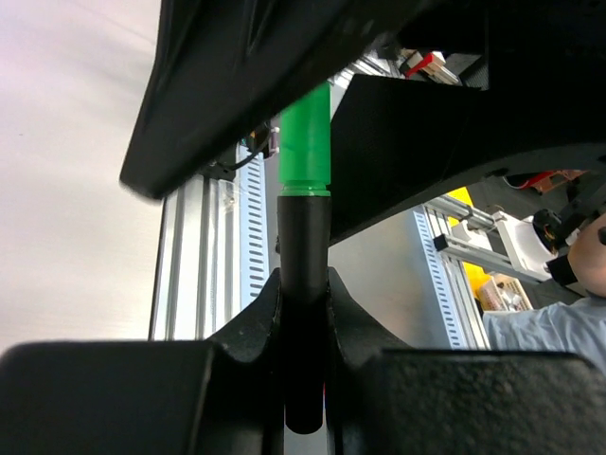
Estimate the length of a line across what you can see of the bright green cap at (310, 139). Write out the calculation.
Physical span ≈ 1.5 cm
Edge pixels: (279, 139), (329, 139)
Span in the image = 329 − 279 = 50 px
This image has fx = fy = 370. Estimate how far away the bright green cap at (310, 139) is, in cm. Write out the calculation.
Depth = focal length × physical span ÷ span in the image = 370 × 1.5 ÷ 50 = 11.1 cm
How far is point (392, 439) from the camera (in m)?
0.035
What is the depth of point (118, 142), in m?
0.413
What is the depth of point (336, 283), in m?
0.122
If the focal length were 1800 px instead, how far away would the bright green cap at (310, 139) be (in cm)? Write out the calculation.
Depth = focal length × physical span ÷ span in the image = 1800 × 1.5 ÷ 50 = 54.0 cm
